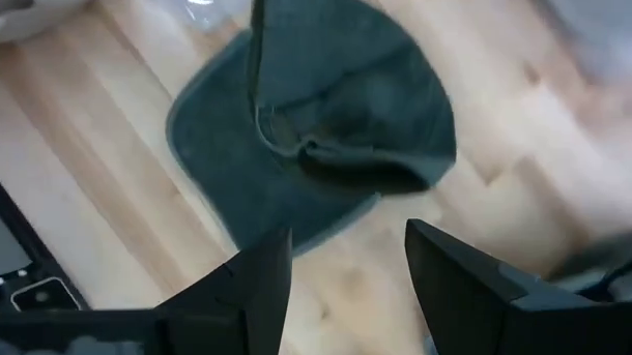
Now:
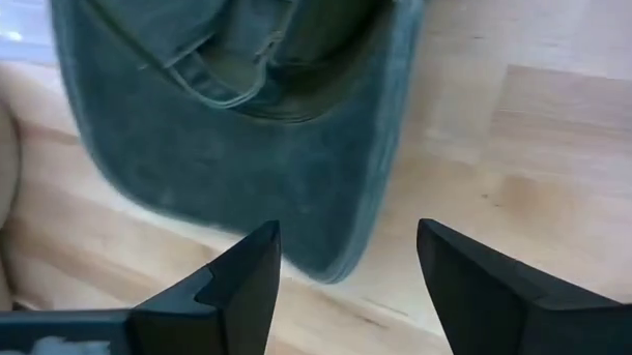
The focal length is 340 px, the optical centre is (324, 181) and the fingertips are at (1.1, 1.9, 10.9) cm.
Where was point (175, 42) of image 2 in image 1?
[270, 99]
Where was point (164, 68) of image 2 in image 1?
[254, 105]
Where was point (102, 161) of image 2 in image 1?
[175, 112]
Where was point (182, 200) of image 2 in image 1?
[193, 158]
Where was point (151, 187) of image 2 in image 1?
[184, 140]
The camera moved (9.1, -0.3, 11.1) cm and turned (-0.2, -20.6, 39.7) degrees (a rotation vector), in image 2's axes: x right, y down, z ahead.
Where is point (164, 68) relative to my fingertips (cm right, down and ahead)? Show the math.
Same point in image 1: (254, 105)
Lens distortion: small
Corrected for the turn = (254, 105) rotated by (0.2, 20.6, -39.7) degrees = (336, 126)
Shift in x = 336 − 164 = 172 px
Pixels from centre = 336 − 324 = 12 px
Depth = (focal length × move right − pixels from centre × move ahead) ÷ shift = (340 × 9.1 − 12 × 11.1) ÷ 172 = (3094 − 133.2) ÷ 172 = 2960.8 ÷ 172 = 17.2 cm
Right of the camera = (x − centre x) × depth ÷ focal length = (164 − 324) × 17.2 ÷ 340 = -8.1 cm
Down from the camera = (y − centre y) × depth ÷ focal length = (68 − 181) × 17.2 ÷ 340 = -5.7 cm
From the fingertips = (right, down, depth) − fingertips = (-8.1, -5.7, 17.2) − (1.1, 1.9, 10.9) = (-9.2, -7.6, 6.3) cm
Would closing now pinch that exact spot? no
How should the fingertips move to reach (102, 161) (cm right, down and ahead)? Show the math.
Same point in image 1: (175, 112)
Lens distortion: small
Corrected for the turn = (175, 112) rotated by (0.2, 20.6, -39.7) degrees = (289, 180)
Shift in x = 289 − 102 = 187 px
Pixels from centre = 289 − 324 = -35 px
Depth = (focal length × move right − pixels from centre × move ahead) ÷ shift = (340 × 9.1 − (-35) × 11.1) ÷ 187 = (3094 − (-388.5)) ÷ 187 = 3482.5 ÷ 187 = 18.6 cm
Right of the camera ≈ -12.3 cm
Down from the camera ≈ -1.1 cm
From the fingertips = (right, down, depth) − fingertips = (-12.3, -1.1, 18.6) − (1.1, 1.9, 10.9) = (-13.4, -3.0, 7.7) cm
Would closing now pinch that exact spot? no
